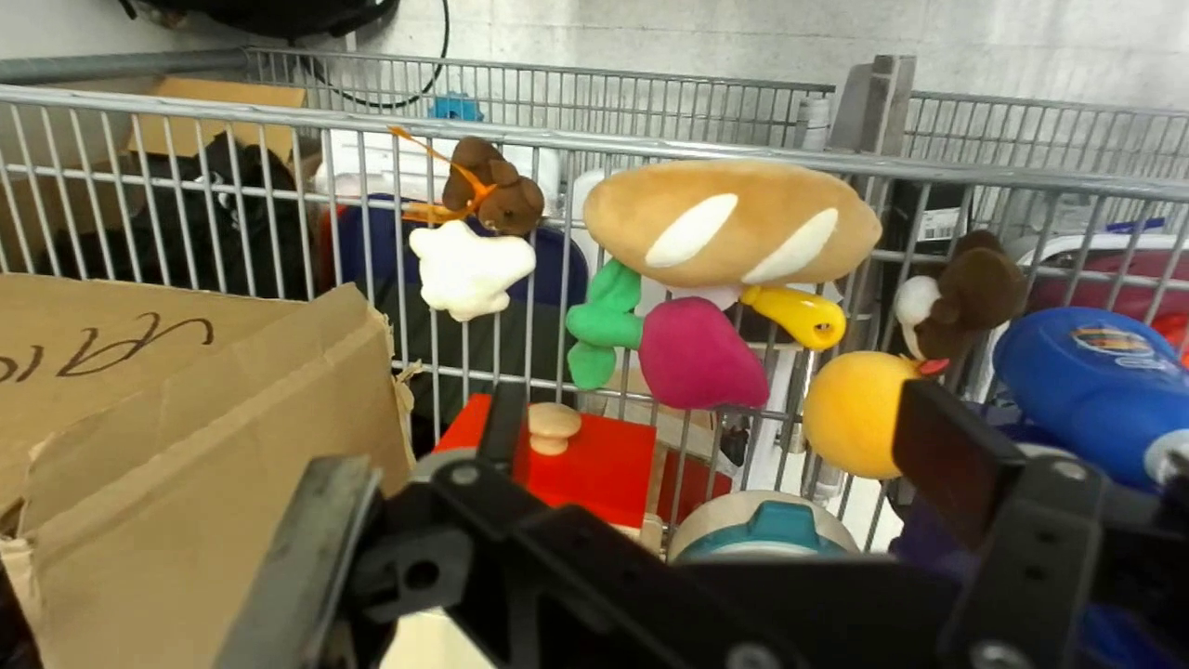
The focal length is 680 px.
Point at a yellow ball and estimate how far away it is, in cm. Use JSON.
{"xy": [859, 413], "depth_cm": 33.8}
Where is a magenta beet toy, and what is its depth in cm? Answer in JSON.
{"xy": [700, 353], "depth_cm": 35.0}
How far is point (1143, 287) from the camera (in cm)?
34.2
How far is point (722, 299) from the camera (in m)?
0.36
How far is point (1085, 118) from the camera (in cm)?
87.8
